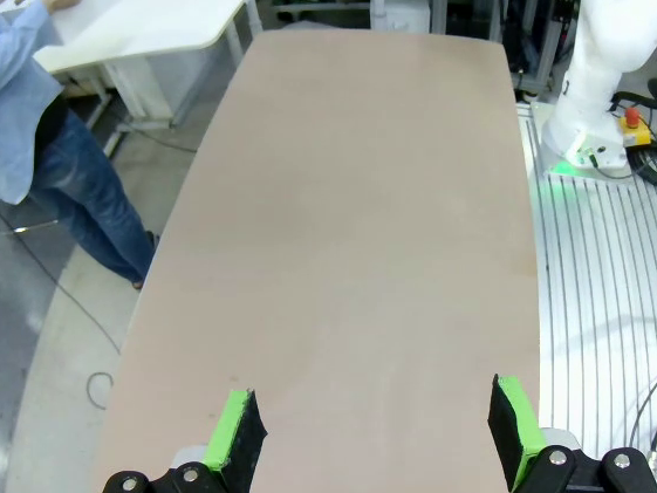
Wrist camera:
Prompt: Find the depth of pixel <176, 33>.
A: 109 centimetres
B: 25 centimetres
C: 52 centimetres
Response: A

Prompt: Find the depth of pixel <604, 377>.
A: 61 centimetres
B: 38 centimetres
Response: A

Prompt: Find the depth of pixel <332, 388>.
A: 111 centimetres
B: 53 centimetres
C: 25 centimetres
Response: B

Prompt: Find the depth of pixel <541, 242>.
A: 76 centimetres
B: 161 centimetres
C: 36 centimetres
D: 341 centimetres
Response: A

